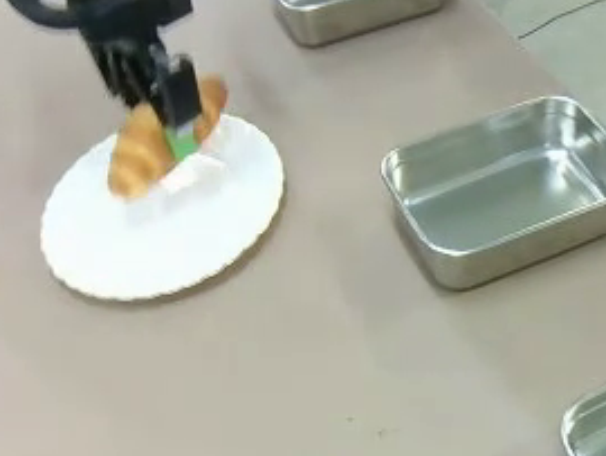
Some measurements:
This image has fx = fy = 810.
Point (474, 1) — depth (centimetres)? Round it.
87 centimetres.
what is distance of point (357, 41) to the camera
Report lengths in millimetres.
846 millimetres.
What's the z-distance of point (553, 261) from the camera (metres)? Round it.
0.61 metres.
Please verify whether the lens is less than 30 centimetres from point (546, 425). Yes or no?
No.
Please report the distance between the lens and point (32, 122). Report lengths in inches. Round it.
34 inches.
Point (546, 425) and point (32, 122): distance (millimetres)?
623 millimetres.
